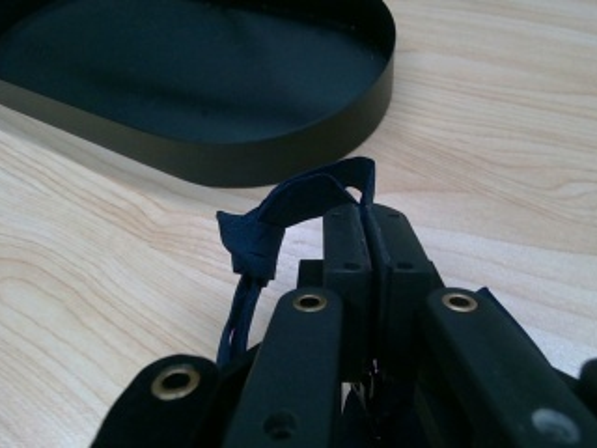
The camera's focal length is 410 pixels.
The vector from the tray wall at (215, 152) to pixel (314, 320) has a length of 12.2 cm.
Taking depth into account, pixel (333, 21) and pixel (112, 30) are 15.7 cm apart.
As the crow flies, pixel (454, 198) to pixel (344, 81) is 9.9 cm.
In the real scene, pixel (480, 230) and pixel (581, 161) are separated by 6.5 cm, point to point.
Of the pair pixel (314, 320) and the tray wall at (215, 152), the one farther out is the tray wall at (215, 152).
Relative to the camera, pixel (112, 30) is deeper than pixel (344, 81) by 6.5 cm.
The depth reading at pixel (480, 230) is 16.4 cm.
